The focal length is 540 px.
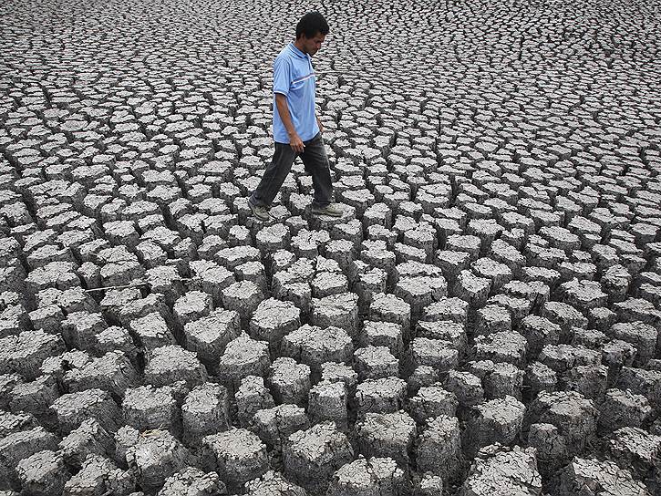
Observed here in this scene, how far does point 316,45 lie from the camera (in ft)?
9.17

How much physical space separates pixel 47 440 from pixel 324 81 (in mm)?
4573

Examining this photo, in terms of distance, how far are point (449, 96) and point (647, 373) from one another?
3.81 metres

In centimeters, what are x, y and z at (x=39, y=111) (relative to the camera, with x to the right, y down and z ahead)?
(-242, -113, 458)

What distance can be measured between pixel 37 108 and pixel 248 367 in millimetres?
3695

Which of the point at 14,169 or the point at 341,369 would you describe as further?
the point at 14,169

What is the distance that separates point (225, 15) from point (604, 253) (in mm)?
7819

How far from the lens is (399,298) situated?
2.51 metres

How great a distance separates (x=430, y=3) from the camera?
9.69m

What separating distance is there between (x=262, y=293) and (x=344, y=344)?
0.53 m

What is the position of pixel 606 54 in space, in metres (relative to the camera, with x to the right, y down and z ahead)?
(3.61, -2.53, 6.89)

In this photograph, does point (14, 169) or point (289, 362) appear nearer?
point (289, 362)

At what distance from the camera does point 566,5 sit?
9349 mm

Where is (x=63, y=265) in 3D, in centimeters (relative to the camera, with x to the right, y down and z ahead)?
(-130, 9, 269)

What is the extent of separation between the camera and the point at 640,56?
22.2 feet

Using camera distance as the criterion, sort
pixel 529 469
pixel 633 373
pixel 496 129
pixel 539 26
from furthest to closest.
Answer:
pixel 539 26 → pixel 496 129 → pixel 633 373 → pixel 529 469

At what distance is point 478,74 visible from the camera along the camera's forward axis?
606 cm

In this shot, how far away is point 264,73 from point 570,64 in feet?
12.1

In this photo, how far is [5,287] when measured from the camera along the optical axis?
2.56 meters

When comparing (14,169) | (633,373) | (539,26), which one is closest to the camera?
(633,373)

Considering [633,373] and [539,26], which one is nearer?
[633,373]

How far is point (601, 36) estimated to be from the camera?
25.3ft

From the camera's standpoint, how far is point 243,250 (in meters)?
2.79
